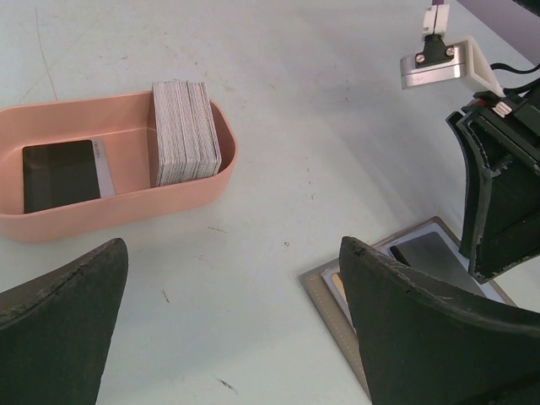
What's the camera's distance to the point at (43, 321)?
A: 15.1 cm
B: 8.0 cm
B: 8.0 cm
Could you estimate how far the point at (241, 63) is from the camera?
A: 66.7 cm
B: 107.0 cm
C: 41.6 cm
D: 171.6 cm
C: 41.6 cm
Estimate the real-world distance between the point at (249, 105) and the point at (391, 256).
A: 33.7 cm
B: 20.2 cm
B: 20.2 cm
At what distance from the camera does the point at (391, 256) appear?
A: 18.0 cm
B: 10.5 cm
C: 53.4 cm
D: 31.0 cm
D: 31.0 cm
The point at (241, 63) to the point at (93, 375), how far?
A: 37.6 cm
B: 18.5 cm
A: 37.6 cm
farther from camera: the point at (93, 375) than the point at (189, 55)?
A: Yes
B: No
B: No
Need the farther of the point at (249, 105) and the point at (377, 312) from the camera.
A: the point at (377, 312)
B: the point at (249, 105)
B: the point at (249, 105)
